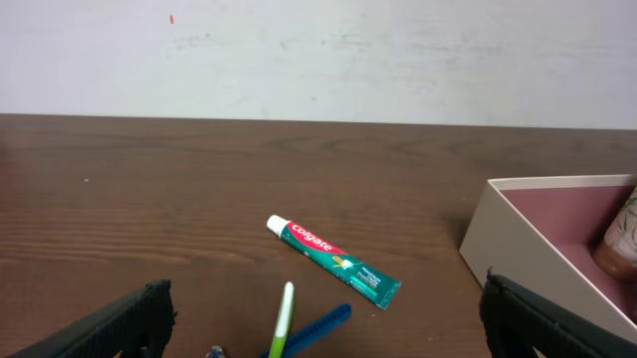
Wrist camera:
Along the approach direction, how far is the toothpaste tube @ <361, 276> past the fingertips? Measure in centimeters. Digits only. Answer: 15.1
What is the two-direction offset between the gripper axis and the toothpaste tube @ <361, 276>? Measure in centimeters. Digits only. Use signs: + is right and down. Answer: [+3.7, +13.3]
